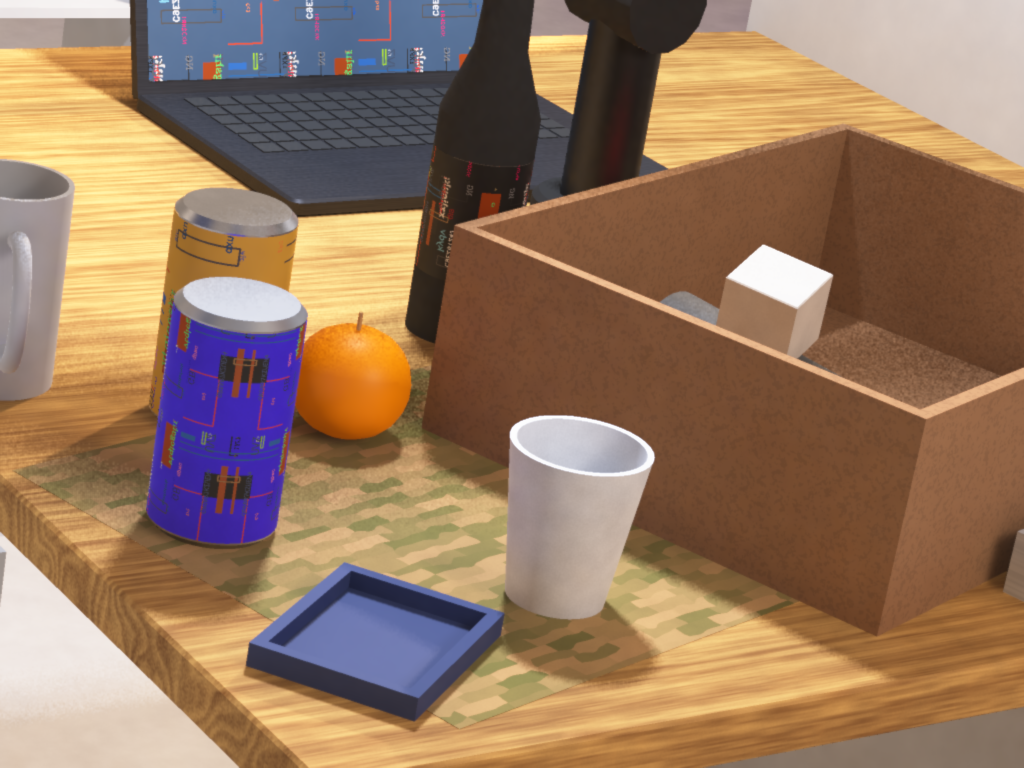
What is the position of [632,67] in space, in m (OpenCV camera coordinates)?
(0.077, -0.201, 2.034)

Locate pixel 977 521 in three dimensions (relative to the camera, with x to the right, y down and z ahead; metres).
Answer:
(0.242, 0.071, 1.662)

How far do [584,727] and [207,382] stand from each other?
252mm

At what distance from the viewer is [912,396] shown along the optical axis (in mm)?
1932

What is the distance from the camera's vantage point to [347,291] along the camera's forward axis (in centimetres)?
195.2

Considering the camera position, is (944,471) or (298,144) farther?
(298,144)

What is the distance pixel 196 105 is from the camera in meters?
2.207

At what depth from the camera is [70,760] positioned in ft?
9.323

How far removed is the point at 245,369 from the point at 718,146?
88.4cm

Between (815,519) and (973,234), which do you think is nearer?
(815,519)

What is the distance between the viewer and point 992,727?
2523 millimetres

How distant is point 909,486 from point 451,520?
9.52 inches

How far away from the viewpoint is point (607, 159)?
205.5 cm

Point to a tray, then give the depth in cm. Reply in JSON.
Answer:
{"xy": [376, 641], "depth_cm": 150.9}

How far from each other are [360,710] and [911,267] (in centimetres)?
68.6

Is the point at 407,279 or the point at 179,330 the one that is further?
the point at 407,279

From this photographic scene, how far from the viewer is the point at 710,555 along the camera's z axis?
1666 millimetres

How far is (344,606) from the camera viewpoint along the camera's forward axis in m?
1.539

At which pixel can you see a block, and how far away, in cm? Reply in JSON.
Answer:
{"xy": [775, 301], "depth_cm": 173.1}
